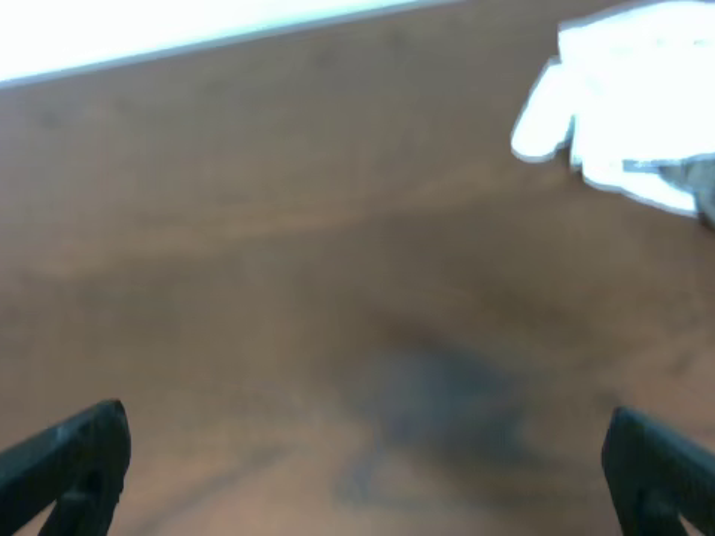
> fingers to the white cloth at <674, 79> how far
42.0 centimeters.
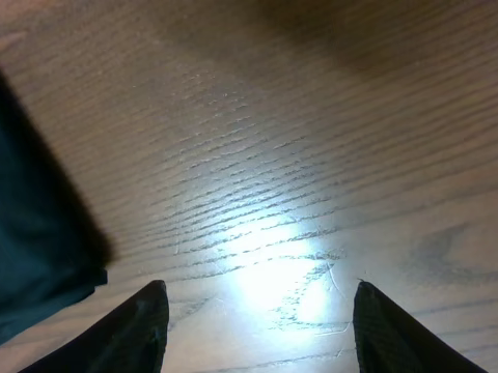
> fingers to the dark fabric at <19, 259> how far
17.7 centimeters.
